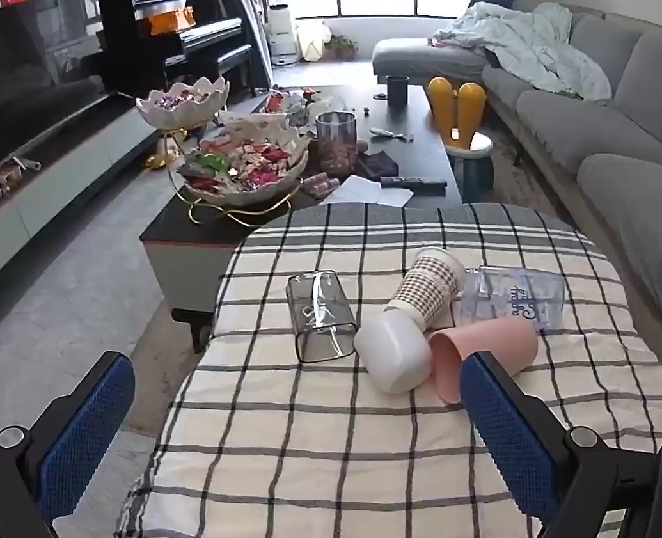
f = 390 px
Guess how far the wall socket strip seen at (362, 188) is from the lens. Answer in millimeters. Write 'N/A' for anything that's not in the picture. N/A
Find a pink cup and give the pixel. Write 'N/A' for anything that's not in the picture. (506, 342)
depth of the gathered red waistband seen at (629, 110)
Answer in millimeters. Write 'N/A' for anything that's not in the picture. N/A
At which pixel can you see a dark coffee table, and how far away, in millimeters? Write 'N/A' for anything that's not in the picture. (417, 129), 1204 mm
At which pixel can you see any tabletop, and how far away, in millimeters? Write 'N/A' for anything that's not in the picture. (366, 513), 295 mm
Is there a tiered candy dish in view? yes
